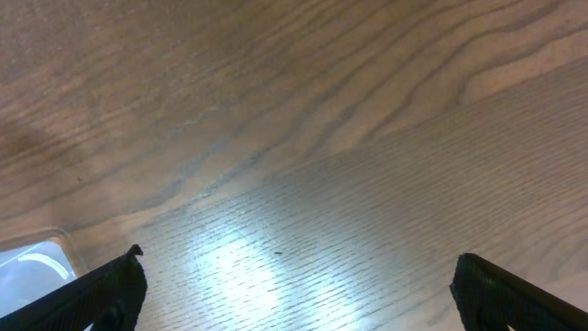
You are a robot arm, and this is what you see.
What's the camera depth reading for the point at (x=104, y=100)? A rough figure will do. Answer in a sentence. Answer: The estimated depth of the point at (x=104, y=100) from the camera is 0.23 meters.
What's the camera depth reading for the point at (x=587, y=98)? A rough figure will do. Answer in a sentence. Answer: The estimated depth of the point at (x=587, y=98) from the camera is 0.24 meters.
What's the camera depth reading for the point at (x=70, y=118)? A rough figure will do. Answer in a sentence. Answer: The estimated depth of the point at (x=70, y=118) from the camera is 0.23 meters.
